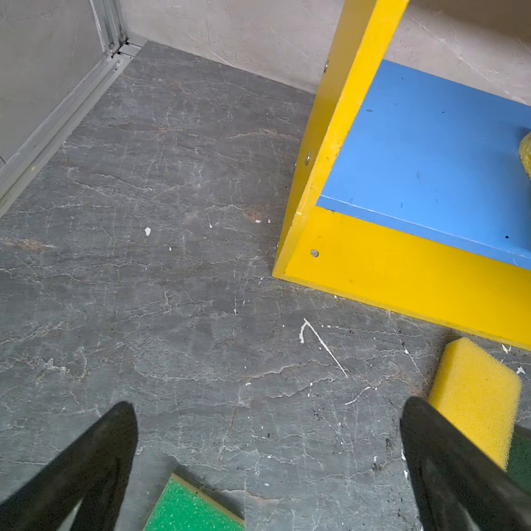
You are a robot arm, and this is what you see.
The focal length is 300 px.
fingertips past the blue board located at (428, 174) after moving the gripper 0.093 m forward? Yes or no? no
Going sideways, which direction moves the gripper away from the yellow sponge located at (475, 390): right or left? left
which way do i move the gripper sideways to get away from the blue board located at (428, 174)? left
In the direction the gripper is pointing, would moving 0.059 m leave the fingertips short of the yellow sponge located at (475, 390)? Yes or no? yes
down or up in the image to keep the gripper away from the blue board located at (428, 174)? down
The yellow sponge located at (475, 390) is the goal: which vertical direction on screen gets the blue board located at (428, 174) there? down
